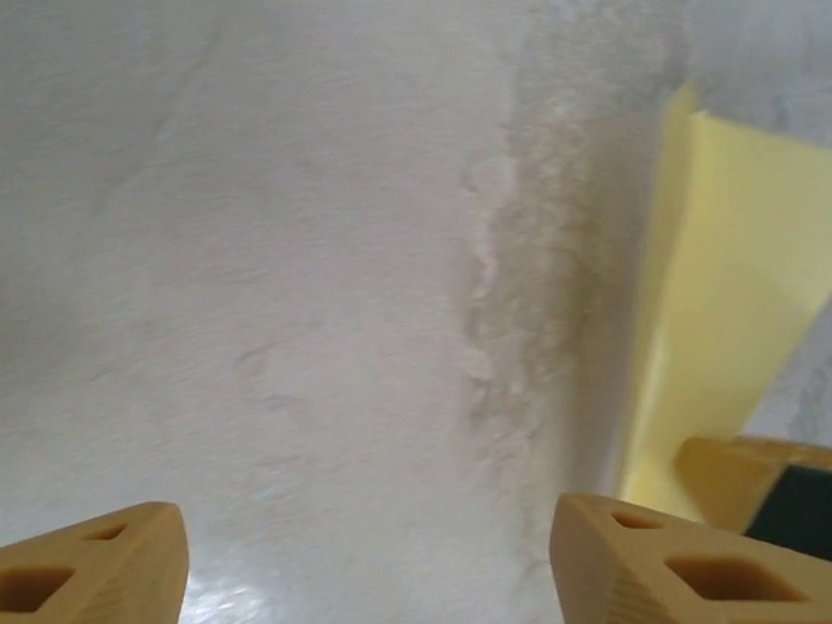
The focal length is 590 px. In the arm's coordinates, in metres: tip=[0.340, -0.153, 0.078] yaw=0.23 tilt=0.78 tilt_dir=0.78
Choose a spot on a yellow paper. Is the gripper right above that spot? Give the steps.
Yellow paper: pixel (745, 263)
Going straight down, the gripper lands at: (198, 435)
Error right in the picture ≈ 0.185 m
Error up in the picture ≈ 0.043 m
Picture right, in the arm's axes = (cos(yaw), sin(yaw)) = (cos(0.23), sin(0.23)) = (0.974, 0.228)
Picture up, in the arm's axes = (-sin(yaw), cos(yaw)) = (-0.228, 0.974)
Move = error right × picture right + error up × picture up = 0.185 × (0.974, 0.228) + 0.043 × (-0.228, 0.974) = (0.170, 0.084) m
Goal = tip + move = (0.340, -0.153) + (0.170, 0.084) = (0.510, -0.069) m
Distance to move = √(0.170² + 0.084²) = 0.190 m
Lined up (within 0.02 m)? 0.190 ≥ 0.02, so no
